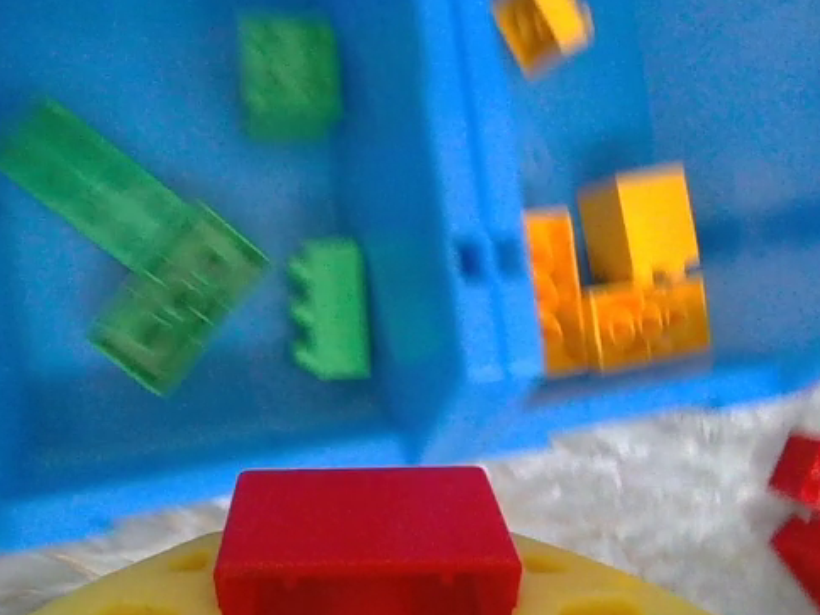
- When the yellow brick at (636,216) is moved to the red lego at (368,583), does it go right or left in the photo?
- Left.
- In the frame, is the yellow brick at (636,216) to the right or to the left of the green brick at (327,270)?
- Right.
- Which way, closer to the camera or farther from it, must the red lego at (368,583) be carried to arrive at the yellow brick at (636,216)?
- Farther.
- Is the green brick at (327,270) wider than a width of 1 centimetre? Yes or no?
- Yes.
- Measured from the green brick at (327,270), is the red lego at (368,583) up or down in the camera frame?
- Down.
- If a person carried the red lego at (368,583) to the green brick at (327,270), would they be moving it farther from the camera or closer to the camera?
- Farther.
- can you tell me if the red lego at (368,583) is down or up from the yellow brick at (636,216) in the picture?
- Down.
